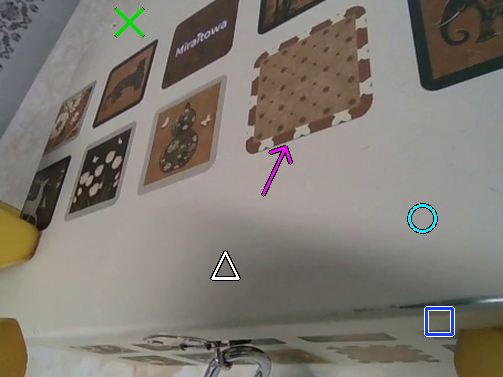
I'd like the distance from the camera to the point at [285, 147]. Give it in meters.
0.118 metres

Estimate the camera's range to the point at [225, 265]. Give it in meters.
0.115 metres

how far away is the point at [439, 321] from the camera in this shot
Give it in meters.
0.083 metres

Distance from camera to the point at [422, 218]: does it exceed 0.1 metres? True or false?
false

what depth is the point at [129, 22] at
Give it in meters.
0.239 metres

